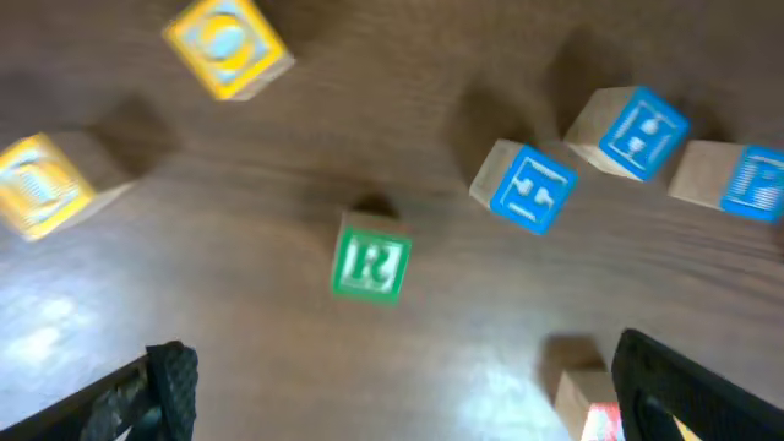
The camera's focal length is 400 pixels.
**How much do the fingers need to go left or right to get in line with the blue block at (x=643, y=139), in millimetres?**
107 mm to the right

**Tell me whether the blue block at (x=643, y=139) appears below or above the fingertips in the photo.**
above

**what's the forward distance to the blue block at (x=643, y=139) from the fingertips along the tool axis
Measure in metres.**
~0.095 m

